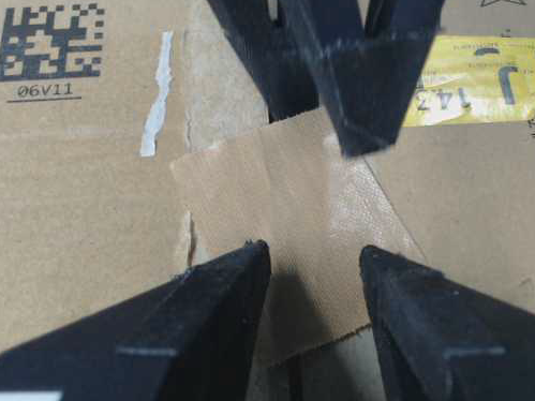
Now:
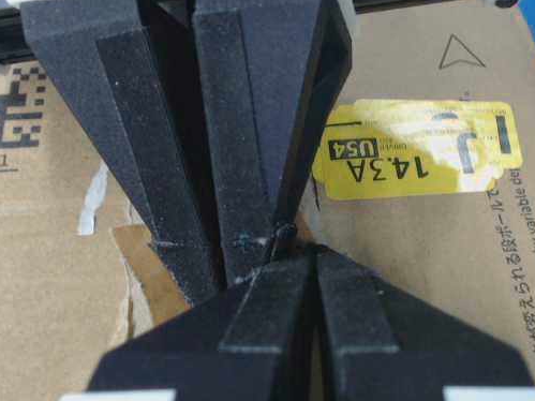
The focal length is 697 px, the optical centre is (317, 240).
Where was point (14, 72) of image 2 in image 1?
[73, 8]
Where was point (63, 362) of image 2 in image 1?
[132, 270]
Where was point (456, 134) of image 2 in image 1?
[497, 67]
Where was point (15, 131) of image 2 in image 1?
[77, 62]
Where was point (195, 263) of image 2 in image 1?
moved
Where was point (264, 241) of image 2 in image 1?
moved
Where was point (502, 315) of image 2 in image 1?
out of view
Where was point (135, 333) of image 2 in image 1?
[197, 246]
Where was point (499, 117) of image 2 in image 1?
out of view
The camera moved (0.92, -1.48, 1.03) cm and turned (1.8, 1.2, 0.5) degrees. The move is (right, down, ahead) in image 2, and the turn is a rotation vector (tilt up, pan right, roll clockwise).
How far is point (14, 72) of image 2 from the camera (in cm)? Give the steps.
In image 1: (73, 8)
Lens distortion: small
Without the rotation = (73, 8) rotated by (-1.8, -1.2, -0.5) degrees = (57, 33)
Parallax in x = 57 - 14 = 43 px
Pixels from centre = 57 - 317 = -260 px
Depth = (focal length · move right - pixels from centre · move ahead) / parallax = (697 · 0.92 - (-260) · 1.03) / 43 = (641.24 - (-267.8)) / 43 = 909.04 / 43 = 21.1 cm
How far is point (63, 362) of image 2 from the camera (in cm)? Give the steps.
In image 1: (132, 270)
Lens distortion: small
Without the rotation = (132, 270) rotated by (-1.8, -1.2, -0.5) degrees = (116, 294)
Parallax in y = 294 - 362 = -68 px
Pixels from centre = 294 - 240 = 54 px
Depth = (focal length · move down - pixels from centre · move ahead) / parallax = (697 · (-1.48) - 54 · 1.03) / (-68) = (-1031.56 - 55.62) / (-68) = -1087.18 / (-68) = 16.0 cm
